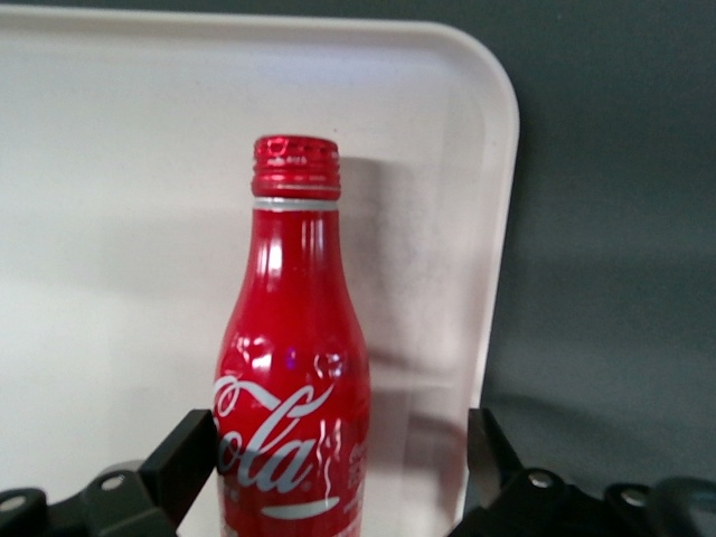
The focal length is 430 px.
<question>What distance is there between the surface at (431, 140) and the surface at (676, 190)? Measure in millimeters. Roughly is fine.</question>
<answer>90 millimeters</answer>
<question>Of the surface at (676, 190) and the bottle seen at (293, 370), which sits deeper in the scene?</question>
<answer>The surface at (676, 190)</answer>
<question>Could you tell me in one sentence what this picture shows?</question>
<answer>A red Coca-Cola bottle is in a white tray on a dark surface, with black gripper fingers showing at the bottom of the view.</answer>
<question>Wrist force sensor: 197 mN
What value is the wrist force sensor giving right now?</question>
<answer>The wrist force sensor reads 197 mN.</answer>
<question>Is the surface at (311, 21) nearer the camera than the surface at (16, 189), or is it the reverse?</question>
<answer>The surface at (311, 21)</answer>
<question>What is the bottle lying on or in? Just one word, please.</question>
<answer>Tray</answer>
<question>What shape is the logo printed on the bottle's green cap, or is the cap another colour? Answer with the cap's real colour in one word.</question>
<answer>Red</answer>
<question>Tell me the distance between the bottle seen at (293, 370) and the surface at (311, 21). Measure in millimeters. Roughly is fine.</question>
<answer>128 millimeters</answer>
